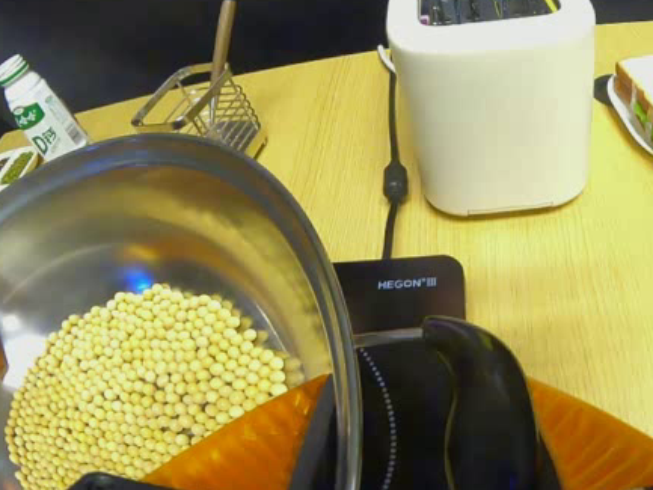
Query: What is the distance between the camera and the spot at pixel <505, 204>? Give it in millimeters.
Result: 325
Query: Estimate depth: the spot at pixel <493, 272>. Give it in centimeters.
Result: 31.5
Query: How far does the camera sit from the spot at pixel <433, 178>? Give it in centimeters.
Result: 33.0
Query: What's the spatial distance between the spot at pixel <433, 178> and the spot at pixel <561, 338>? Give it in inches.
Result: 6.0
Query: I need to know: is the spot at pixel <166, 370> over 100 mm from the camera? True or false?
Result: True.
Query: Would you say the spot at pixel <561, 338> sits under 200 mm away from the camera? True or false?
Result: False.
